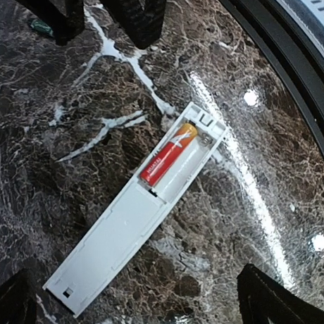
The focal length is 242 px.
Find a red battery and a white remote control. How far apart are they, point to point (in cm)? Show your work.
Red battery: at (167, 156), depth ~ 13.5 cm
White remote control: at (125, 226), depth ~ 13.1 cm
Difference in the image plane ~ 4.6 cm
Depth difference = 13.5 - 13.1 = 0.4 cm
Straight-line distance = sqrt(difference in the image plane**2 + depth difference**2) = sqrt(4.6**2 + 0.4**2) = 4.6 cm
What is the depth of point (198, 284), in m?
0.137
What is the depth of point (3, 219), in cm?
16.9
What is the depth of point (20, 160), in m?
0.177
